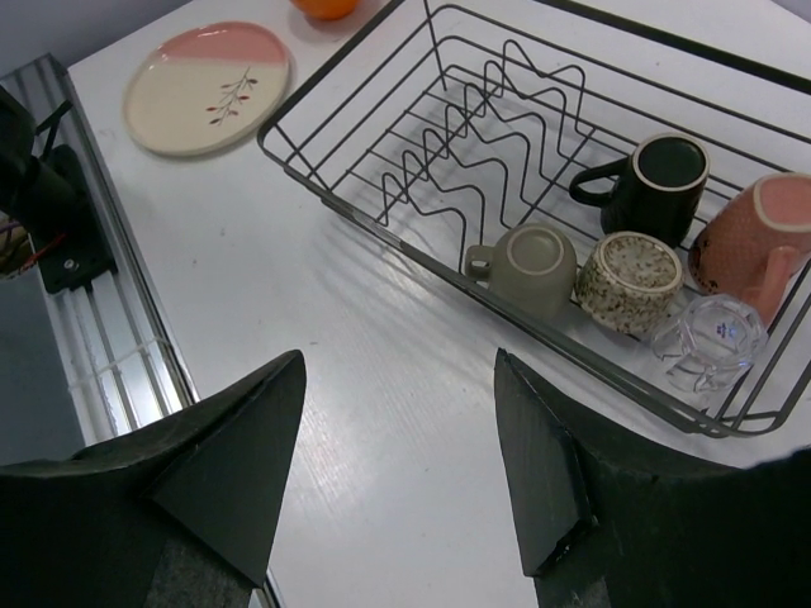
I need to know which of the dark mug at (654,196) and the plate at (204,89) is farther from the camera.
The plate
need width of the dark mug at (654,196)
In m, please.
About 0.088 meters
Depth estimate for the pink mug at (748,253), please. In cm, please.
About 32.7 centimeters
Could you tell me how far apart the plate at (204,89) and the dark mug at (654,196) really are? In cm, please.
About 52.3 centimeters
